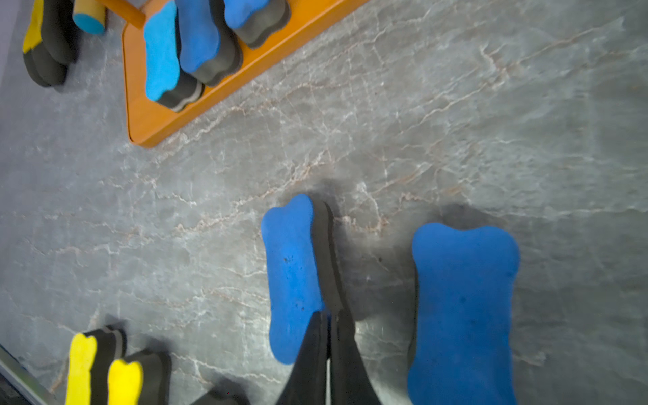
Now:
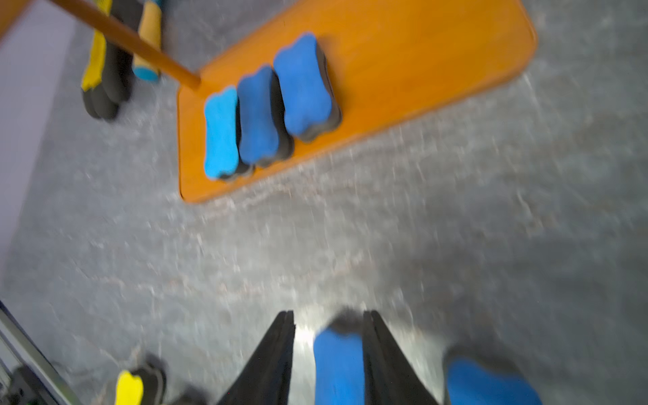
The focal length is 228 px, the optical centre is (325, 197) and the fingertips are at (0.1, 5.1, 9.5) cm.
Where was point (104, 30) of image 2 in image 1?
out of view
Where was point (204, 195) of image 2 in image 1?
[154, 133]
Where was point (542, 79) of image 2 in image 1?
out of view
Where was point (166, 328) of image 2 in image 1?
[124, 285]
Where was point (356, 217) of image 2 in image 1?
[313, 118]
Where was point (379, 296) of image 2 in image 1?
[342, 194]
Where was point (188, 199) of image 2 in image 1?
[139, 142]
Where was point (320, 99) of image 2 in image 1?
out of view
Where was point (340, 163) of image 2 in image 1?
[293, 67]
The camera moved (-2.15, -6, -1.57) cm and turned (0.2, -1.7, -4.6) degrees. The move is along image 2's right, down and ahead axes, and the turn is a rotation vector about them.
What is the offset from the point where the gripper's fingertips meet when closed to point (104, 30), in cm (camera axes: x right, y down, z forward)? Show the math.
Same point in image 1: out of view, so can't triangulate
Estimated depth ≈ 16.9 cm
Right of the camera ≈ -16.5 cm
Down from the camera ≈ -11.6 cm
Offset = (right, down, depth) − fingertips = (-16.5, -11.6, 16.9) − (0.1, 5.1, 9.5) = (-16.6, -16.7, 7.4) cm
Would the fingertips close on that exact spot? no
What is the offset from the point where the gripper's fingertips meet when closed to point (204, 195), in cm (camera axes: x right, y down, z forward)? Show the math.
Same point in image 1: (154, 133)
Lens distortion: small
Corrected for the turn = (154, 133) rotated by (-0.2, 1.7, 4.6) degrees = (170, 122)
Parallax in y = 122 − 195 = -73 px
Pixels from centre = 122 − 197 = -75 px
Depth = (focal length × move down − pixels from centre × move ahead) / parallax = (228 × (-6) − (-75) × (-1.57)) / (-73) = (-1368 − 117.75) / (-73) = -1485.75 / (-73) = 20.4 cm
Right of the camera = (x − centre x) × depth / focal length = (204 − 325) × 20.4 / 228 = -10.8 cm
Down from the camera = (y − centre y) × depth / focal length = (195 − 197) × 20.4 / 228 = -0.2 cm
Offset = (right, down, depth) − fingertips = (-10.8, -0.2, 20.4) − (0.1, 5.1, 9.5) = (-10.9, -5.3, 10.9) cm
Would the fingertips close on that exact spot? no
